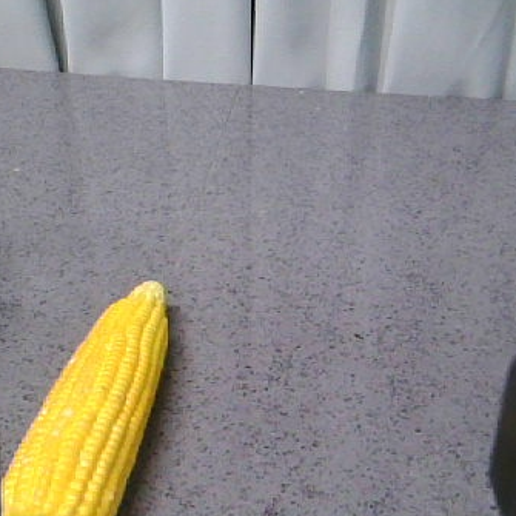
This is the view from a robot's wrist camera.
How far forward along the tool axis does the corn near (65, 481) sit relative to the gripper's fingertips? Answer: 16.3 centimeters.
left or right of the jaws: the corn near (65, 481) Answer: Left.
